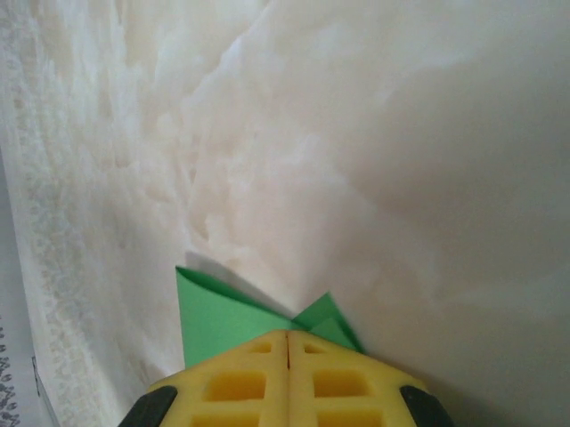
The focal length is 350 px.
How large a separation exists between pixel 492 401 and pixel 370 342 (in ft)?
0.08

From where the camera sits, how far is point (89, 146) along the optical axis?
7.99 inches

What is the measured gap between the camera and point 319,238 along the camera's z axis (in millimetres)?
84

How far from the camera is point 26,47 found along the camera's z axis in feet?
0.94

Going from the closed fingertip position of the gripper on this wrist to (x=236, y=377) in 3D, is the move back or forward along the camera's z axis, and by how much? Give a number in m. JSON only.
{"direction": "back", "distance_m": 0.022}

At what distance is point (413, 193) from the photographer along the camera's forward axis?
65 mm

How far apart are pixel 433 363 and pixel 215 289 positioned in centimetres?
7.1

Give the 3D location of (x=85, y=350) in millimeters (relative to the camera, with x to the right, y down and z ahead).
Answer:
(-172, 115, 299)

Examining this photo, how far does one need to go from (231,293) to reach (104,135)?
0.12 meters

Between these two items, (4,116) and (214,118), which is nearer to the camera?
(214,118)

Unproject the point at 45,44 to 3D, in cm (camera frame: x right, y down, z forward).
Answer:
(-16.6, -12.0, 24.0)

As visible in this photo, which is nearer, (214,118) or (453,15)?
(453,15)

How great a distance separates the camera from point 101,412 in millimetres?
289

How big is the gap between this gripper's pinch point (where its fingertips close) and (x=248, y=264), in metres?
0.03

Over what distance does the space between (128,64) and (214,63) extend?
65mm

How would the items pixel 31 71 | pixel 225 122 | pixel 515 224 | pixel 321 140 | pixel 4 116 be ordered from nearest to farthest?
1. pixel 515 224
2. pixel 321 140
3. pixel 225 122
4. pixel 31 71
5. pixel 4 116

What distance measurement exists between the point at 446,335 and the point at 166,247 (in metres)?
0.12

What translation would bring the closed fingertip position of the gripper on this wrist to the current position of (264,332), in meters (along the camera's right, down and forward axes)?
(-0.007, -0.003, 0.006)

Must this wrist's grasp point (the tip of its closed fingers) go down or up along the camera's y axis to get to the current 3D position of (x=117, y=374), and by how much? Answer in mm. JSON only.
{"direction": "down", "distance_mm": 71}

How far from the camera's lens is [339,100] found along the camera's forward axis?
0.07 m

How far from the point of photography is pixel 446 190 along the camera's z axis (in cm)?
6.1

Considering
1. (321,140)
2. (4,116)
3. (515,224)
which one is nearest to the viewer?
(515,224)

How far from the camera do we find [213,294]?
0.11 m

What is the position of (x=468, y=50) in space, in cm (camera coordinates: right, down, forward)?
(2.9, -2.6, 5.5)

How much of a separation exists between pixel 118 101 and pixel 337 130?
127mm

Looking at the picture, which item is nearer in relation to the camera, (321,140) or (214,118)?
(321,140)

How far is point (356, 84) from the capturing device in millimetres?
70
